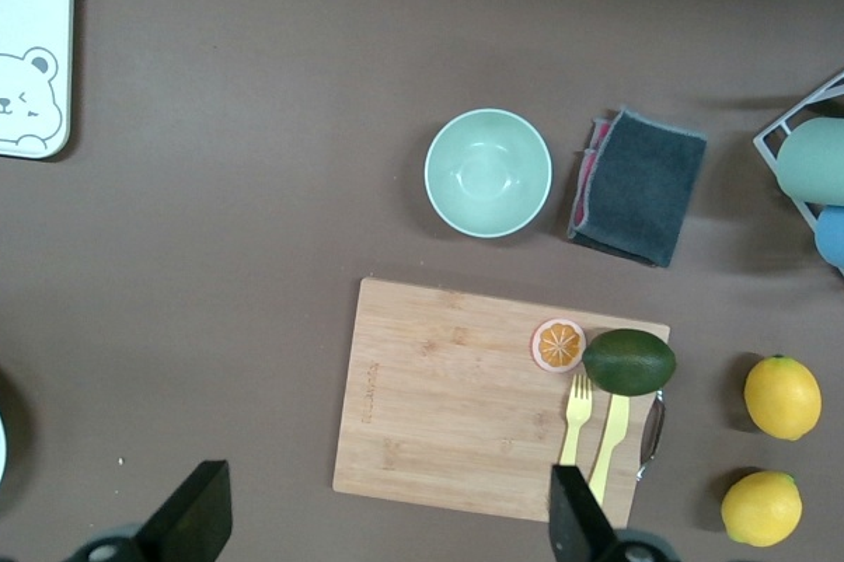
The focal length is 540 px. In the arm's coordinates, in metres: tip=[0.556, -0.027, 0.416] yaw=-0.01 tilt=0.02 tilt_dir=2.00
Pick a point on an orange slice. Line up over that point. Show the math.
Orange slice: pixel (560, 341)
Where the gripper would land: (420, 299)
Error right in the picture: about 0.145 m
Error up in the picture: about -0.045 m
Picture right, in the arm's axes = (cos(yaw), sin(yaw)) = (cos(-0.01), sin(-0.01)) = (1.000, -0.010)
Picture up, in the arm's axes = (-sin(yaw), cos(yaw)) = (0.010, 1.000)
Move = error right * picture right + error up * picture up = 0.145 * (1.000, -0.010) + (-0.045) * (0.010, 1.000) = (0.145, -0.046) m
New position = tip + move = (0.556, -0.027) + (0.145, -0.046) = (0.701, -0.073) m
Distance to move = sqrt(0.145^2 + (-0.046)^2) = 0.152 m
Already lined up (within 0.02 m)? 0.152 >= 0.02, so no
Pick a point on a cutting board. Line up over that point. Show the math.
Cutting board: pixel (453, 418)
Where the gripper would land: (420, 299)
Error right in the picture: about 0.034 m
Error up in the picture: about -0.130 m
Picture right, in the arm's axes = (cos(yaw), sin(yaw)) = (cos(-0.01), sin(-0.01)) = (1.000, -0.010)
Picture up, in the arm's axes = (-sin(yaw), cos(yaw)) = (0.010, 1.000)
Move = error right * picture right + error up * picture up = 0.034 * (1.000, -0.010) + (-0.130) * (0.010, 1.000) = (0.033, -0.130) m
New position = tip + move = (0.556, -0.027) + (0.033, -0.130) = (0.589, -0.157) m
Distance to move = sqrt(0.033^2 + (-0.130)^2) = 0.134 m
Already lined up (within 0.02 m)? 0.134 >= 0.02, so no
